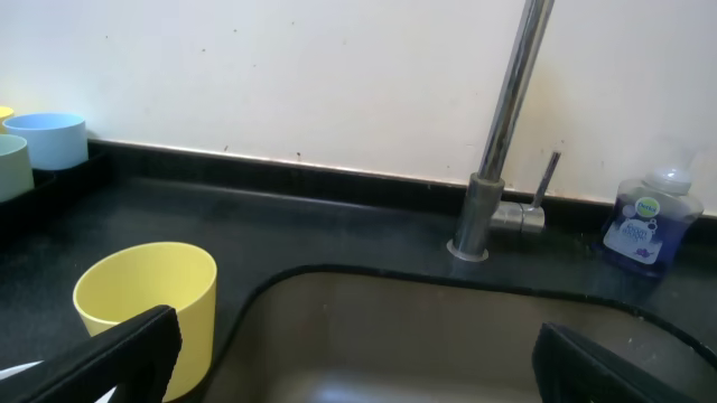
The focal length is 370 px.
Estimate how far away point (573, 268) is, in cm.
43.5
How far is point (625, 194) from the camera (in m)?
0.448
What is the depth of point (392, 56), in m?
0.448
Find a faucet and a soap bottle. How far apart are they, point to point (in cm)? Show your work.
Faucet: at (489, 213), depth ~ 40.0 cm
Soap bottle: at (655, 211), depth ~ 42.0 cm
Gap in the image plane ~ 20.1 cm
Depth gap = 42.0 - 40.0 = 2.0 cm
Distance = sqrt(gap in the image plane**2 + depth gap**2) = sqrt(20.1**2 + 2.0**2) = 20.2 cm
